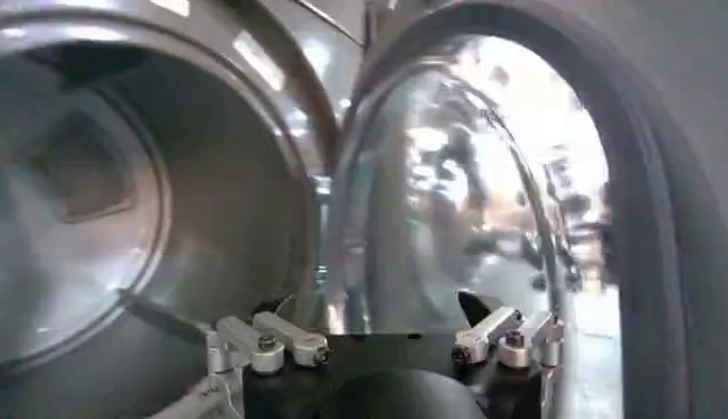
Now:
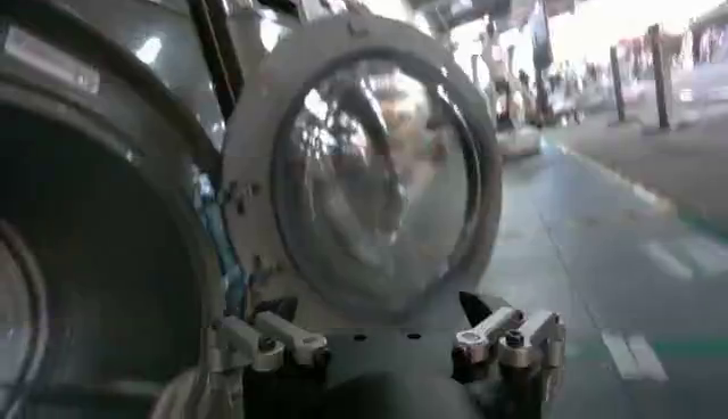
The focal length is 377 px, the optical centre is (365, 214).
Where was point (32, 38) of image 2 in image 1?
[251, 37]
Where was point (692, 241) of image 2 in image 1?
out of view
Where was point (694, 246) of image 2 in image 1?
out of view
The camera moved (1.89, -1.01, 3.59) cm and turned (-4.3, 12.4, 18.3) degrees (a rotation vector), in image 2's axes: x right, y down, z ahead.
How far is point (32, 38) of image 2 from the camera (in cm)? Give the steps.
Same point in image 1: (251, 37)
Lens distortion: small
Corrected for the turn = (251, 37) rotated by (4.3, -12.4, -18.3) degrees = (83, 45)
Disparity in x = 83 - 32 = 51 px
Pixels from centre = 83 - 365 = -282 px
Depth = (focal length * move right - pixels from centre * move ahead) / disparity = (377 * 1.89 - (-282) * 3.59) / 51 = (712.53 - (-1012.38)) / 51 = 1724.91 / 51 = 33.8 cm
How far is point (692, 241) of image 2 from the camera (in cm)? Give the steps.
Same point in image 1: out of view, so can't triangulate
Depth by eye ~ 129.9 cm
